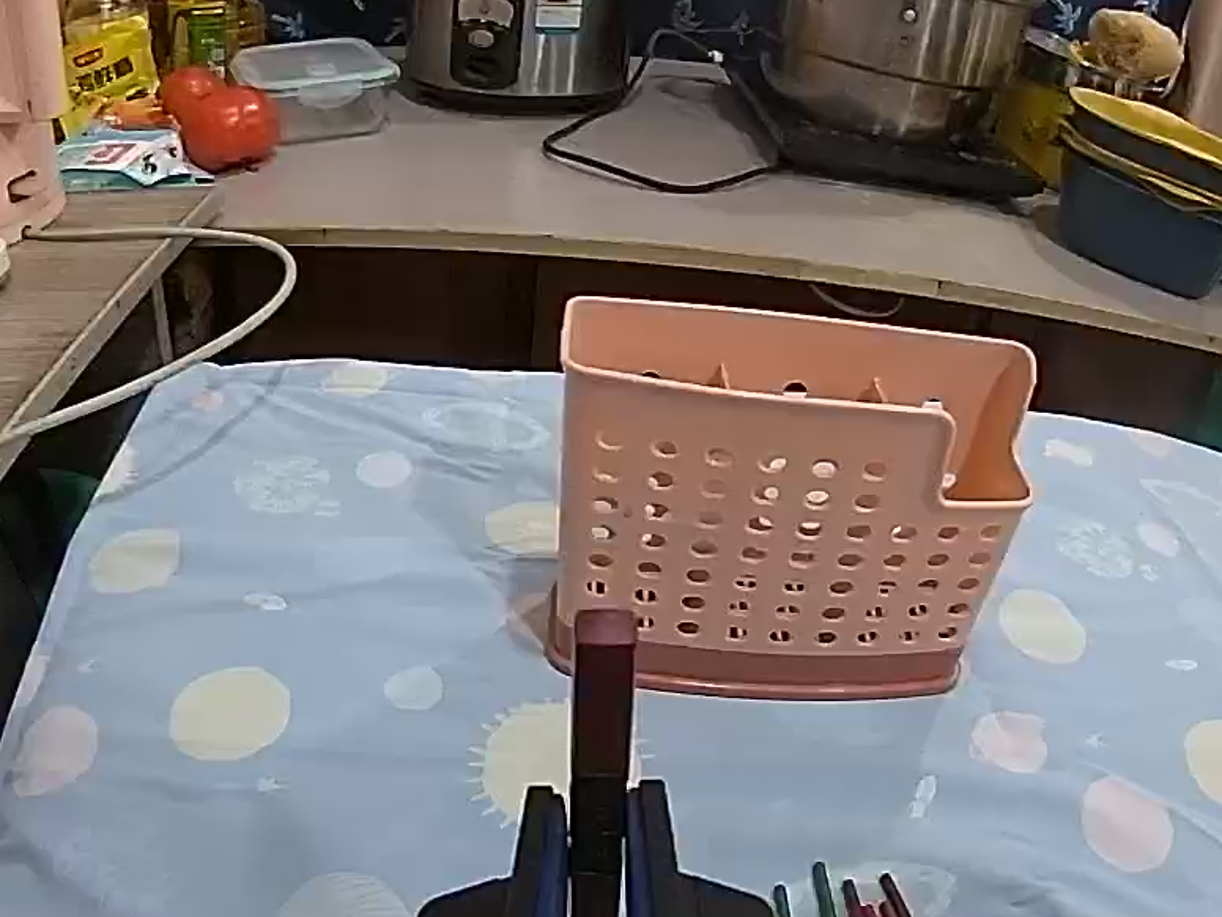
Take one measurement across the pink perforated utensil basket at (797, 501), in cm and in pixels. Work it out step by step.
True span ≈ 15.8 cm
Edge pixels: (774, 696), (803, 316)
Span in pixels = sqrt((803 - 774)^2 + (696 - 316)^2) = 381 px
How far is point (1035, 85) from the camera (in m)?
0.92
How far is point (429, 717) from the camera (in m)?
0.39
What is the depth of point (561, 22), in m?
0.85
